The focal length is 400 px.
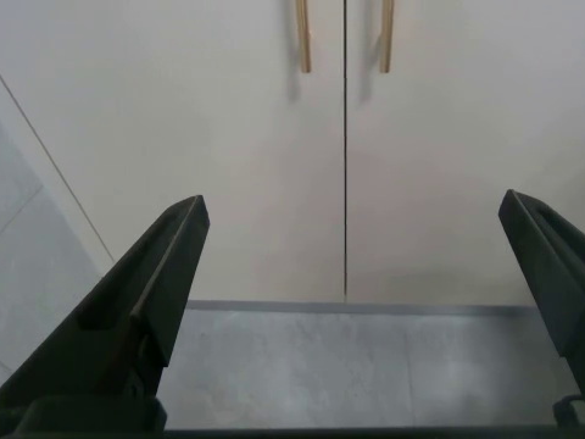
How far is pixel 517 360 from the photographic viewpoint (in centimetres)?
76.9

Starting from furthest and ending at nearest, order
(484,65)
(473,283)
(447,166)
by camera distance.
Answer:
(473,283), (447,166), (484,65)

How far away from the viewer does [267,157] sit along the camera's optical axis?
531mm

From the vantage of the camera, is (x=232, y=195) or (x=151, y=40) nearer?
(x=151, y=40)

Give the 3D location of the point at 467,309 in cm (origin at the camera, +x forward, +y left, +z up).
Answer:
(85.1, -39.0, -20.0)

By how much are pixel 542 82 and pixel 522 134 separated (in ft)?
0.224

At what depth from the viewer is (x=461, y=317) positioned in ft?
2.823

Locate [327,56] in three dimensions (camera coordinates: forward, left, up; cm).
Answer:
(42.5, -3.8, 17.5)

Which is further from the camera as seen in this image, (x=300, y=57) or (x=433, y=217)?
(x=433, y=217)

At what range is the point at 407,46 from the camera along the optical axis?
40.8 centimetres

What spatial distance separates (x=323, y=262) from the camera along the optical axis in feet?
2.243

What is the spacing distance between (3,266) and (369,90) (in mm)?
520

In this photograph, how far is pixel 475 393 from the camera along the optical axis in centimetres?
73.2

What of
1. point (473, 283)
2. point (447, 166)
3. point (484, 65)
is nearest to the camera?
point (484, 65)

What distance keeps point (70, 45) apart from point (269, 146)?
242 millimetres

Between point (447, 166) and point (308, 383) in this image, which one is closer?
point (447, 166)

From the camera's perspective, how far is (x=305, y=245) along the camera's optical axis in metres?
0.655

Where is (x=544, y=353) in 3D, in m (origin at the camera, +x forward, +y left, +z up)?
(0.772, -0.521, -0.277)

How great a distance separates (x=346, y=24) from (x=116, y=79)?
270mm

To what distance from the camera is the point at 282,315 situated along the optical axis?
3.020ft

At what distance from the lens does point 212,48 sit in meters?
0.434

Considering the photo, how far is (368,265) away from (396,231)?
98mm

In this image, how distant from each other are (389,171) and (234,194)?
22.3 cm
